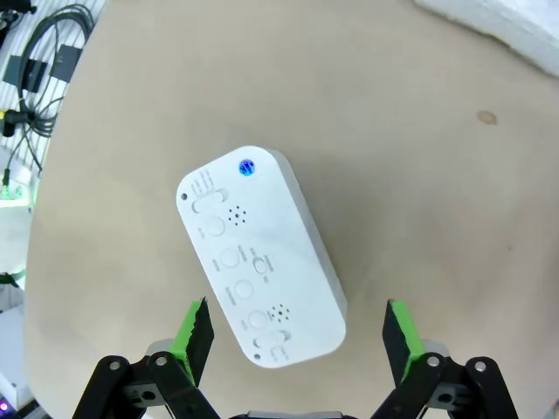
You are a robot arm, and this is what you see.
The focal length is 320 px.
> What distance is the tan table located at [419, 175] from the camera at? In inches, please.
It's roughly 8.0 inches from the lens.
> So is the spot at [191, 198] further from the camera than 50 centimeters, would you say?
no
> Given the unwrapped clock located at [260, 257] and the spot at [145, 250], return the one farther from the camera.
Looks like the spot at [145, 250].
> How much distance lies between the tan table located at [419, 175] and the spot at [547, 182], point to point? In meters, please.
About 0.114 meters apart.
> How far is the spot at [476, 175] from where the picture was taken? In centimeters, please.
It's roughly 19.5 centimeters from the lens.
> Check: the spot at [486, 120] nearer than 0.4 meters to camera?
yes
